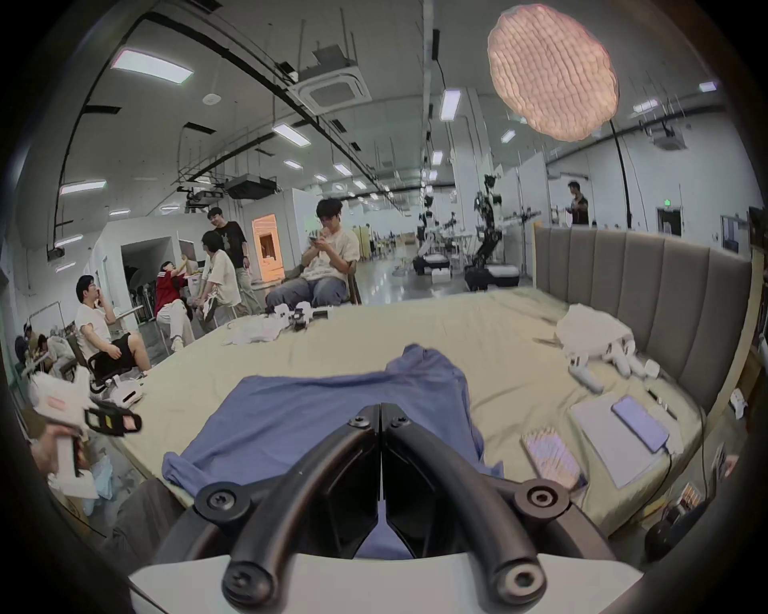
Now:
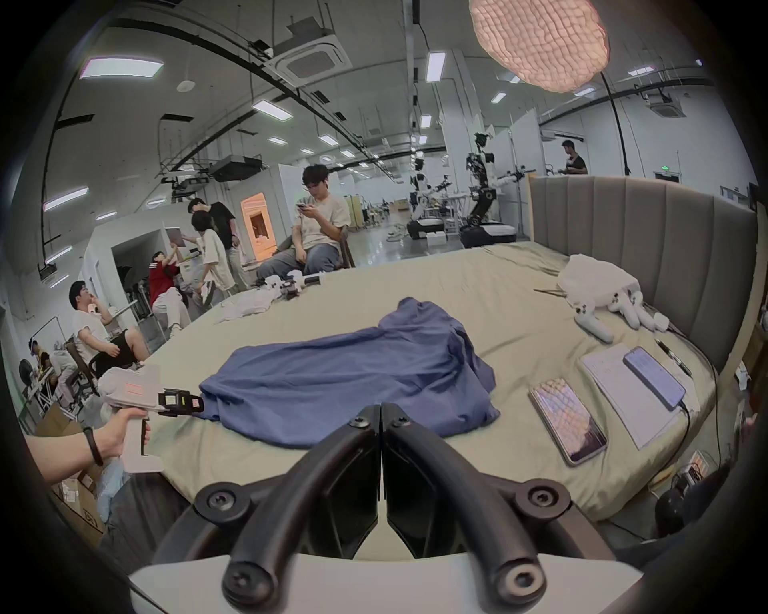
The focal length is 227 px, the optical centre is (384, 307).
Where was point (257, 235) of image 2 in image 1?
[265, 255]
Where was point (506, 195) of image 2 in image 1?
[511, 236]
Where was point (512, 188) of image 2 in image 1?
[517, 229]
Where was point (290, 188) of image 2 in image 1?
[301, 214]
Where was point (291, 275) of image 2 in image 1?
[300, 307]
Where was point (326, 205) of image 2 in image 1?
[337, 239]
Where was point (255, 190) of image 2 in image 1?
[267, 211]
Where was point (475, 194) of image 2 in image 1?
[481, 235]
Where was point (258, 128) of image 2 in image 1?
[276, 150]
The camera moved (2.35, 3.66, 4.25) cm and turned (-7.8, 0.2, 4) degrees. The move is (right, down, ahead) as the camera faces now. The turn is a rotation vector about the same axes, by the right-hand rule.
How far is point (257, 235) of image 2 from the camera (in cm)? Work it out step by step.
Same point in image 1: (265, 255)
Lens distortion: too large to triangulate
Depth by eye ≈ 678.3 cm
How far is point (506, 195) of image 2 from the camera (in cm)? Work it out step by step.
Same point in image 1: (511, 236)
Lens distortion: too large to triangulate
Depth by eye ≈ 331.5 cm
